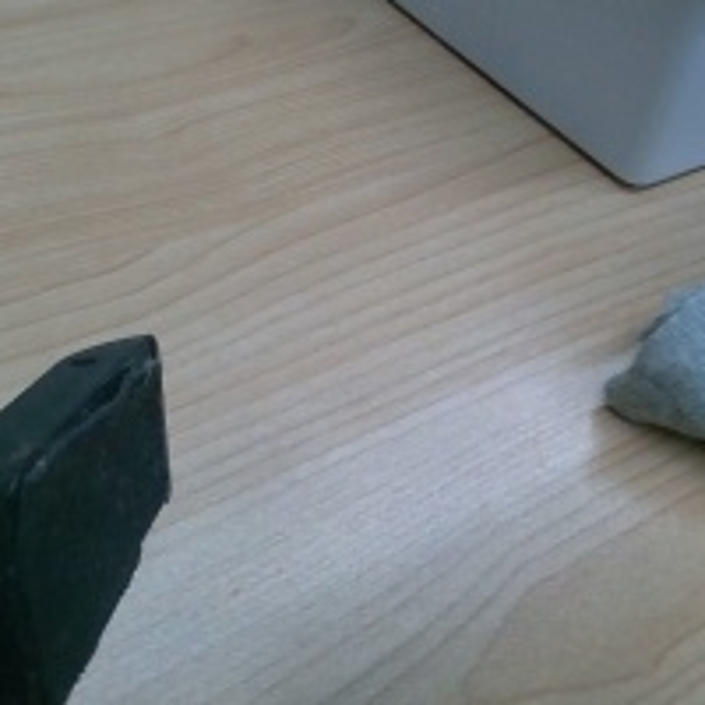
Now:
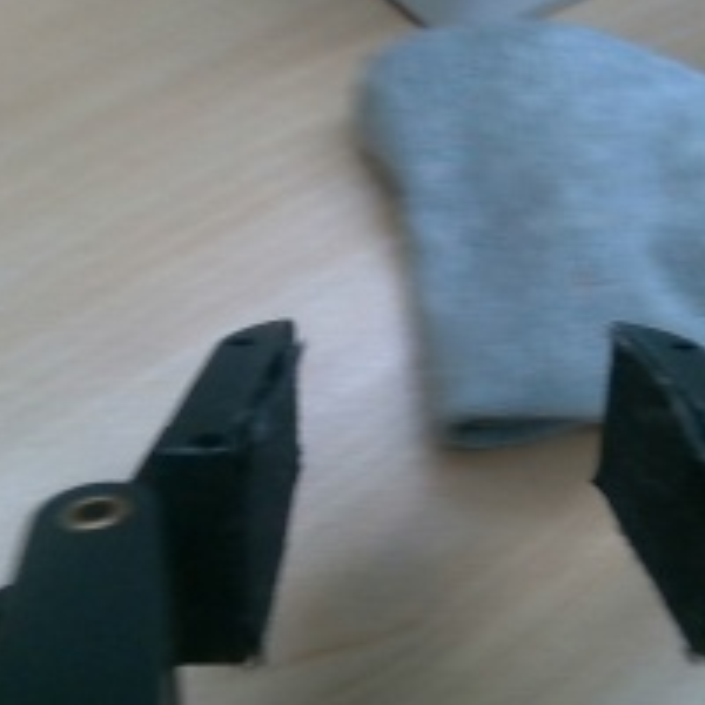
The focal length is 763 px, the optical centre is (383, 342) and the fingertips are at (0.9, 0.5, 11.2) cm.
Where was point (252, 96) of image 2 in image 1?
[458, 213]
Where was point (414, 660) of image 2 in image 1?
out of view
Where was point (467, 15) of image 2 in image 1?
[644, 163]
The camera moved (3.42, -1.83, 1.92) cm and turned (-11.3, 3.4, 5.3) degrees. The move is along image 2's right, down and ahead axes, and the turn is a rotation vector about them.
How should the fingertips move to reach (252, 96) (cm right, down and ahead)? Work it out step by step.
Same point in image 1: (458, 213)
Lens distortion: small
Corrected for the turn = (458, 213) rotated by (11.3, -3.4, -5.3) degrees = (395, 47)
Parallax in x = 395 − 252 = 143 px
Pixels from centre = 395 − 383 = 12 px
Depth = (focal length × move right − pixels from centre × move ahead) ÷ parallax = (763 × 3.42 − 12 × 1.92) ÷ 143 = (2609.46 − 23.04) ÷ 143 = 2586.42 ÷ 143 = 18.1 cm
Right of the camera = (x − centre x) × depth ÷ focal length = (252 − 383) × 18.1 ÷ 763 = -3.1 cm
Down from the camera = (y − centre y) × depth ÷ focal length = (96 − 342) × 18.1 ÷ 763 = -5.8 cm
From the fingertips = (right, down, depth) − fingertips = (-3.1, -5.8, 18.1) − (0.9, 0.5, 11.2) = (-4.0, -6.3, 6.9) cm
Between the fingers? no
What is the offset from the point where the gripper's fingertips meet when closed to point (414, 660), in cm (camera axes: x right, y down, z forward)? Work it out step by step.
Same point in image 1: out of view, so can't triangulate
Depth ≈ 11.9 cm
Right of the camera = (x − centre x) × depth ÷ focal length = (414 − 383) × 11.9 ÷ 763 = 0.5 cm
Down from the camera = (y − centre y) × depth ÷ focal length = (660 − 342) × 11.9 ÷ 763 = 5.0 cm
From the fingertips = (right, down, depth) − fingertips = (0.5, 5.0, 11.9) − (0.9, 0.5, 11.2) = (-0.4, 4.5, 0.7) cm
Between the fingers? no
